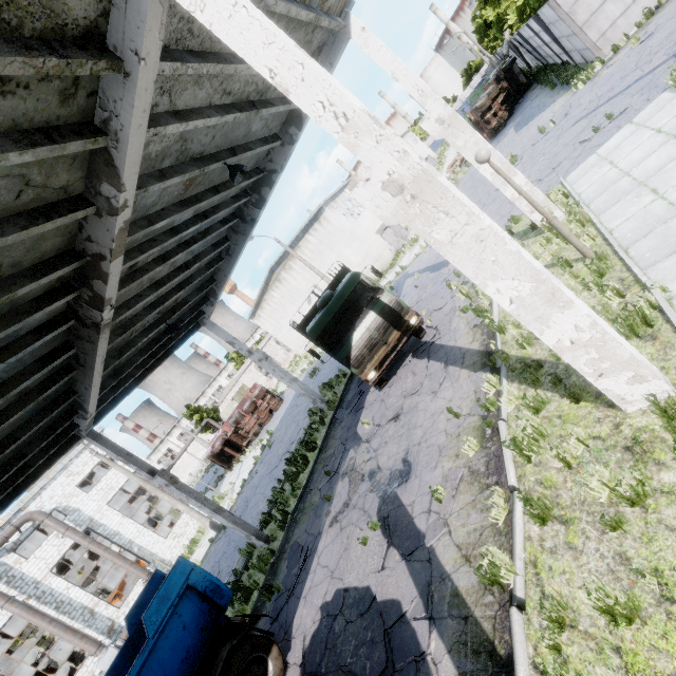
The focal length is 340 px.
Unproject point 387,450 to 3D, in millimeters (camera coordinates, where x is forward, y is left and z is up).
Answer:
(9695, -1409, -3227)

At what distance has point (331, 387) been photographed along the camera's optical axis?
18969mm

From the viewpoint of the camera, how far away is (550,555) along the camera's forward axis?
436 cm

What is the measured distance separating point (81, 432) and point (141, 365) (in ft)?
9.68

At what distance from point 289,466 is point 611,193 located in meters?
15.7

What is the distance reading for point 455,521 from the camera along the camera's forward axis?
600 cm

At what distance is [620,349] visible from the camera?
4188 millimetres

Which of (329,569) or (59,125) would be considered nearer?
(59,125)

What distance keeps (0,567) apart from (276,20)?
103 ft

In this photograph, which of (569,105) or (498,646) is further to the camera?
(569,105)

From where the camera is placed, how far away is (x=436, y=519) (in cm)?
641

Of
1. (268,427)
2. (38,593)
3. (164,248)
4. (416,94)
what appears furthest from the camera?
(268,427)

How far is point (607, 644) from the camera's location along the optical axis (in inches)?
134

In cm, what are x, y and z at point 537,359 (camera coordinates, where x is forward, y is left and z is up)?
(655, -386, -42)

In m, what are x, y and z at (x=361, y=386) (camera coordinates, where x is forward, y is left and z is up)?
(15.46, -1.09, -2.20)

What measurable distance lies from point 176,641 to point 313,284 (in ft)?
96.2

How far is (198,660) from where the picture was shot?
7.04 meters

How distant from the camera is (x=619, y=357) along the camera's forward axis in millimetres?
4254

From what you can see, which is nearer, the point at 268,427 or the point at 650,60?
the point at 650,60

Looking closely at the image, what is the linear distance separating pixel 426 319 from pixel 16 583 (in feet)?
95.3

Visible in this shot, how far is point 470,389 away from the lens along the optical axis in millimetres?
8148

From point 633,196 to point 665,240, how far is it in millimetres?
2260

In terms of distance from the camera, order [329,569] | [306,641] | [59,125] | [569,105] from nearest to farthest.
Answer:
[59,125] < [306,641] < [329,569] < [569,105]
